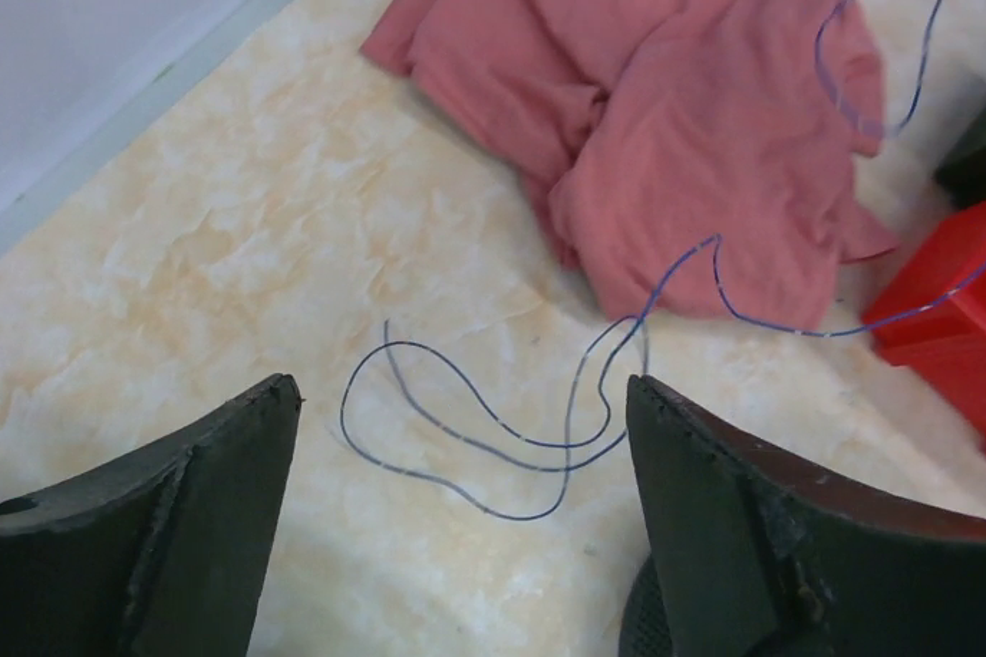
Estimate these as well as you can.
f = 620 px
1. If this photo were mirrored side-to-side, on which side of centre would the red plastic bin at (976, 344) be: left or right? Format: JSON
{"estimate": "left"}
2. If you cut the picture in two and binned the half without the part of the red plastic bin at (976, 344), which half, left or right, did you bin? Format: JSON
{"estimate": "left"}
